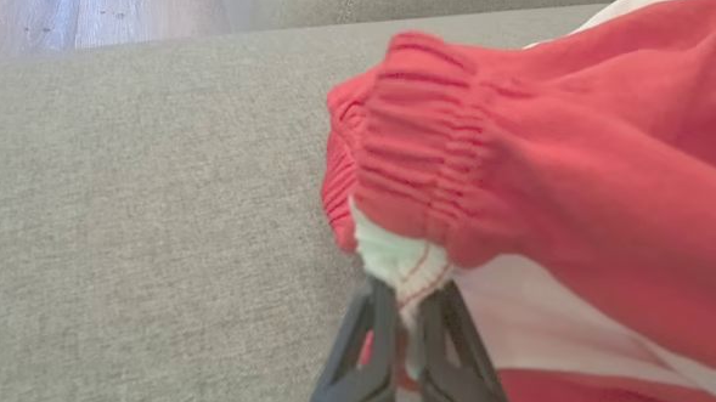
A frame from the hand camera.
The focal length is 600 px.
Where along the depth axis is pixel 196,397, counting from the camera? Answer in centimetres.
about 14.3 centimetres
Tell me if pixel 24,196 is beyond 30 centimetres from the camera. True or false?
false
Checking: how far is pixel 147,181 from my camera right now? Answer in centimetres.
about 20.8 centimetres
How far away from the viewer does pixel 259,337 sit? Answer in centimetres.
about 15.6 centimetres
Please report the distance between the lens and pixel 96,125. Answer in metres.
about 0.239 metres
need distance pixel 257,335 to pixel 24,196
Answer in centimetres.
about 10.1 centimetres
